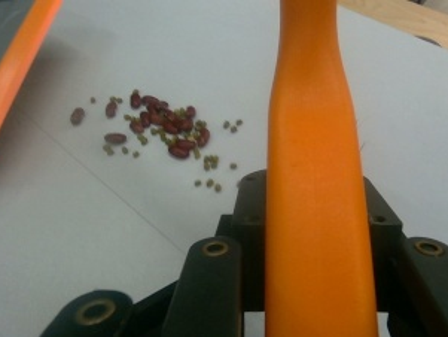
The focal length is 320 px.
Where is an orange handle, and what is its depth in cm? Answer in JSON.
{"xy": [320, 313], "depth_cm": 6.4}
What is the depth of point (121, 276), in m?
0.19
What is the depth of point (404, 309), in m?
0.07
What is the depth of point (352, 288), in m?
0.07
